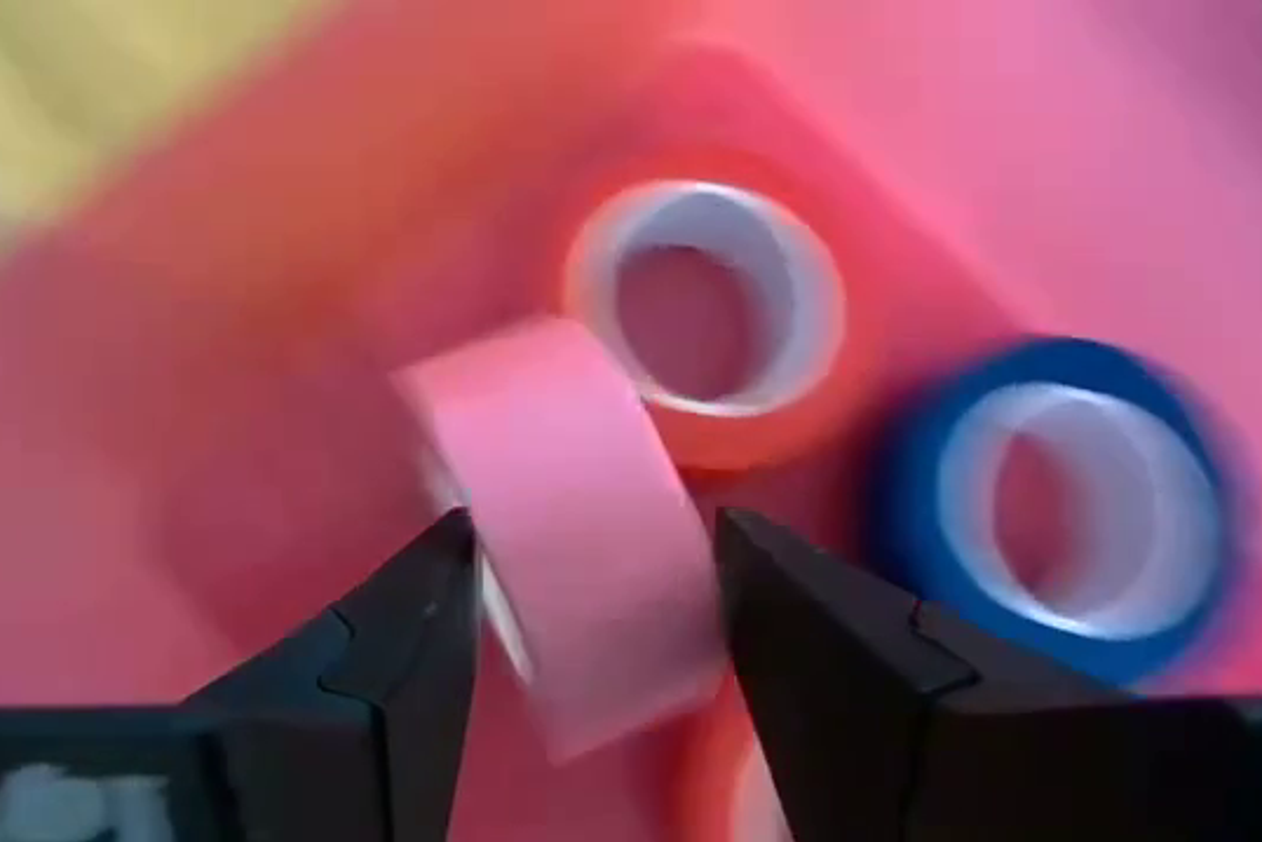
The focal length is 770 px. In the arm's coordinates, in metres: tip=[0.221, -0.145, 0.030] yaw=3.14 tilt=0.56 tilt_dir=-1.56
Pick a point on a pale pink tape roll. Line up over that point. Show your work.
Pale pink tape roll: pixel (571, 552)
Spot straight below the gripper: (616, 552)
Gap right in the image ≈ -0.007 m
Gap up in the image ≈ -0.001 m
Image right, in the arm's axes = (cos(yaw), sin(yaw)) = (cos(3.14), sin(3.14)) = (-1.000, 0.002)
Image up, in the arm's axes = (-sin(yaw), cos(yaw)) = (-0.002, -1.000)
Move = gap right * image right + gap up * image up = -0.007 * (-1.000, 0.002) + (-0.001) * (-0.002, -1.000) = (0.007, 0.001) m
Goal = tip + move = (0.221, -0.145) + (0.007, 0.001) = (0.228, -0.144) m
Length of the move = sqrt(0.007^2 + 0.001^2) = 0.007 m
Lined up before moving (within 0.02 m)? 0.007 < 0.02, so yes
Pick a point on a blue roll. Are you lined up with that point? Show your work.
Blue roll: pixel (1063, 503)
Spot straight below the gripper: (616, 552)
Gap right in the image ≈ 0.099 m
Gap up in the image ≈ 0.011 m
Image right, in the arm's axes = (cos(yaw), sin(yaw)) = (cos(3.14), sin(3.14)) = (-1.000, 0.002)
Image up, in the arm's axes = (-sin(yaw), cos(yaw)) = (-0.002, -1.000)
Move = gap right * image right + gap up * image up = 0.099 * (-1.000, 0.002) + 0.011 * (-0.002, -1.000) = (-0.099, -0.011) m
Goal = tip + move = (0.221, -0.145) + (-0.099, -0.011) = (0.122, -0.156) m
Length of the move = sqrt((-0.099)^2 + (-0.011)^2) = 0.100 m
Lined up (within 0.02 m)? 0.100 >= 0.02, so no
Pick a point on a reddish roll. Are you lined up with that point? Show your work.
Reddish roll: pixel (709, 292)
Spot straight below the gripper: (616, 552)
Gap right in the image ≈ 0.024 m
Gap up in the image ≈ 0.054 m
Image right, in the arm's axes = (cos(yaw), sin(yaw)) = (cos(3.14), sin(3.14)) = (-1.000, 0.002)
Image up, in the arm's axes = (-sin(yaw), cos(yaw)) = (-0.002, -1.000)
Move = gap right * image right + gap up * image up = 0.024 * (-1.000, 0.002) + 0.054 * (-0.002, -1.000) = (-0.024, -0.054) m
Goal = tip + move = (0.221, -0.145) + (-0.024, -0.054) = (0.197, -0.199) m
Length of the move = sqrt((-0.024)^2 + (-0.054)^2) = 0.059 m
Lined up (within 0.02 m)? 0.059 >= 0.02, so no
